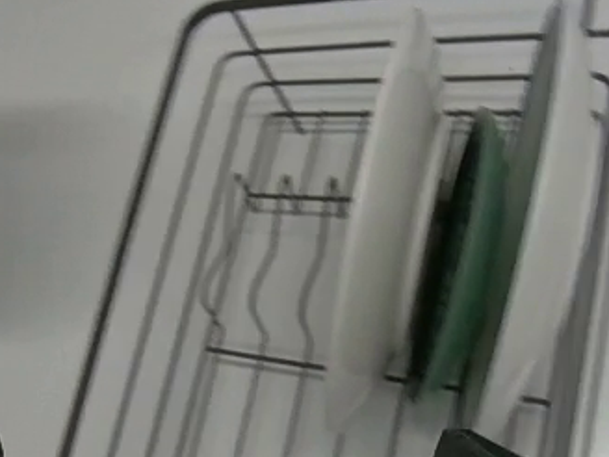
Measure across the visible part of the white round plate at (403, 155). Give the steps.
Real span: about 16.7 cm
Opposite edges: (349, 417), (428, 28)
Apparent span = sqrt((428 - 349)^2 + (417 - 28)^2) = 397 px
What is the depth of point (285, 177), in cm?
50.9
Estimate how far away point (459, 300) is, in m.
0.30
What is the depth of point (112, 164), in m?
0.58
